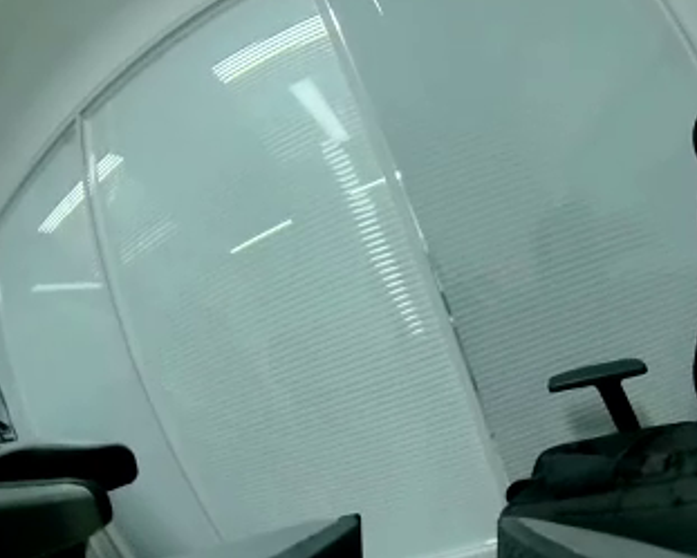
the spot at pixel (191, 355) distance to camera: 1236mm.
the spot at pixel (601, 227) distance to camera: 873mm.
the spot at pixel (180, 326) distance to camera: 1255mm.
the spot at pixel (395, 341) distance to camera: 1026mm.
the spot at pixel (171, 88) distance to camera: 1347mm.
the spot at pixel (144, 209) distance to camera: 1334mm.
